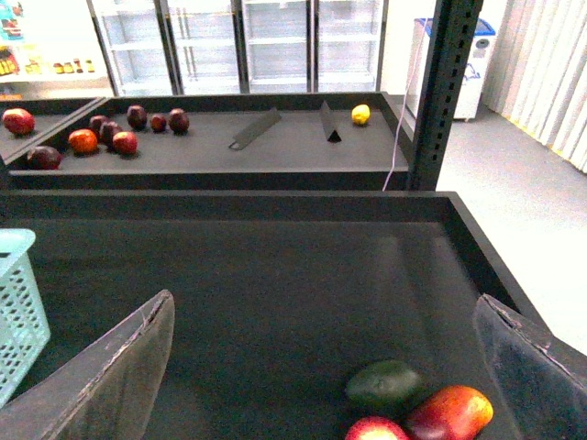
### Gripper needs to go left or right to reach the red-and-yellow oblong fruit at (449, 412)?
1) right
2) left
1) right

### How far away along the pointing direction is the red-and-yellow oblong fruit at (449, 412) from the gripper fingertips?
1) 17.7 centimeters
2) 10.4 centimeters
1) 17.7 centimeters

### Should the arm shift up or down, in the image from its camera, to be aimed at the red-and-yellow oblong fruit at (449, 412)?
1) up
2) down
2) down

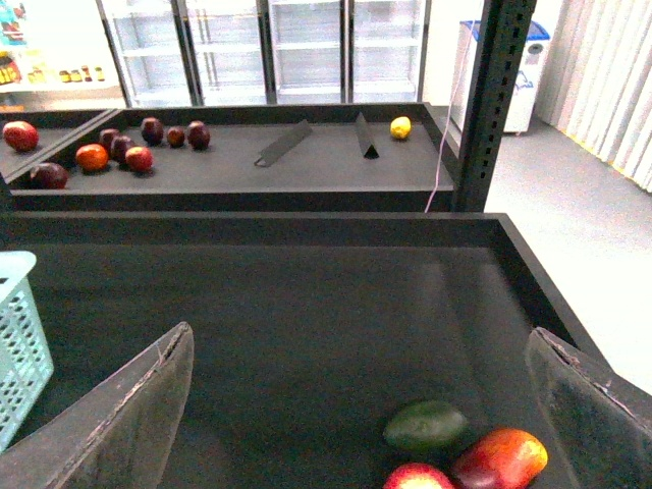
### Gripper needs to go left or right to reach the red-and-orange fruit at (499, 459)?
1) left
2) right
2) right

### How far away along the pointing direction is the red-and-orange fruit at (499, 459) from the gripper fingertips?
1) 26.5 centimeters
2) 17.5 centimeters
2) 17.5 centimeters

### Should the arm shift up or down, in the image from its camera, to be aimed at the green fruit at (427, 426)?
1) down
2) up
1) down

